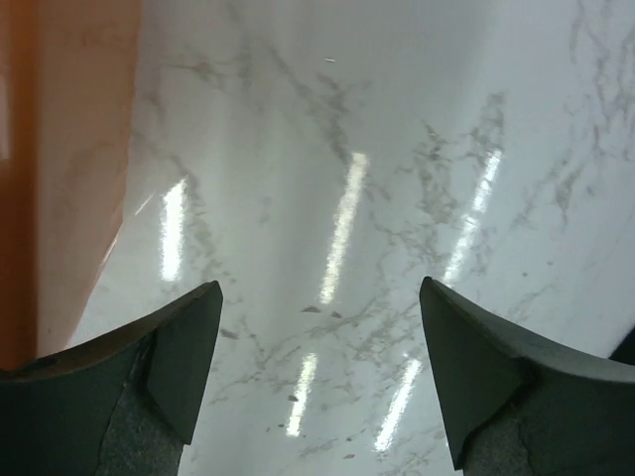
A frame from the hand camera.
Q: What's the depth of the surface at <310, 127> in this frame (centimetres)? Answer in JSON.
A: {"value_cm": 23.0}
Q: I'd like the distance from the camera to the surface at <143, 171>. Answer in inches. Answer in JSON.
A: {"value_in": 8.8}
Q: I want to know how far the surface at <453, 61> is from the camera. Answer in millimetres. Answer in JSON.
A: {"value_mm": 227}
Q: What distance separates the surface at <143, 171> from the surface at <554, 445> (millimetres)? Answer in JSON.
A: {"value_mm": 227}
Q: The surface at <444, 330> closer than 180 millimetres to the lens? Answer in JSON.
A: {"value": true}
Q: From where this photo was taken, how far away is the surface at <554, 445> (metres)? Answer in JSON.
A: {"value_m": 0.065}
